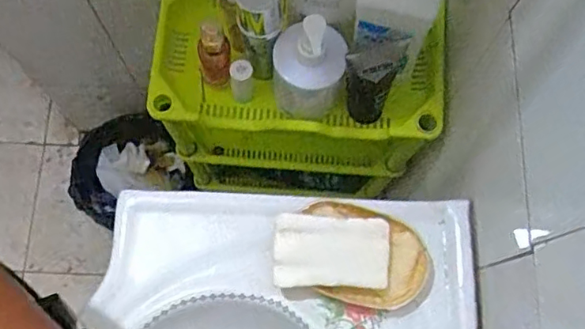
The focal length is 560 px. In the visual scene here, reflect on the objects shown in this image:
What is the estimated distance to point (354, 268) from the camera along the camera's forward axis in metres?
0.494

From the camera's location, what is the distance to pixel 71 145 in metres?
1.336

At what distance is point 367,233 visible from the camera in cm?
49.4

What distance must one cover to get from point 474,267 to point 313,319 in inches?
6.48

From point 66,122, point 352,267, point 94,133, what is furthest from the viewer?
point 66,122

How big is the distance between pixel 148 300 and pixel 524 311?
0.351 meters

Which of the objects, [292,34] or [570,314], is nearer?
[570,314]

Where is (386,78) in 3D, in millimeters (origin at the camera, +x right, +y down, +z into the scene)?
(102, -93, 613)

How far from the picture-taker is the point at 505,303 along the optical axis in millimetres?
529

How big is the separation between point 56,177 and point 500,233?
1115 millimetres

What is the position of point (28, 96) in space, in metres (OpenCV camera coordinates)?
(-0.622, -0.161, 1.331)

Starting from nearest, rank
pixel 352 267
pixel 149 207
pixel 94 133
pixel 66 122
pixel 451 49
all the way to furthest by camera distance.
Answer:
pixel 352 267
pixel 149 207
pixel 451 49
pixel 94 133
pixel 66 122

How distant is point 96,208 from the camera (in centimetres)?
116.0

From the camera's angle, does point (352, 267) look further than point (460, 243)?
No

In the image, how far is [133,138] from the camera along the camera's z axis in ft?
3.964

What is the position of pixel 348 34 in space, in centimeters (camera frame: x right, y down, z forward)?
(5.9, -13.8, 59.8)

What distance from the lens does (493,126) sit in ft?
1.714

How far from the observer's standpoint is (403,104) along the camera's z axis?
2.301 feet

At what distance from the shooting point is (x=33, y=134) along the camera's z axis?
1.339 metres

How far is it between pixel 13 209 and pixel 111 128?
361 millimetres

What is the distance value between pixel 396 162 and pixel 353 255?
13.92 inches

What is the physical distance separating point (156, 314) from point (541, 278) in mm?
357

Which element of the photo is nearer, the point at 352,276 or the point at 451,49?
the point at 352,276
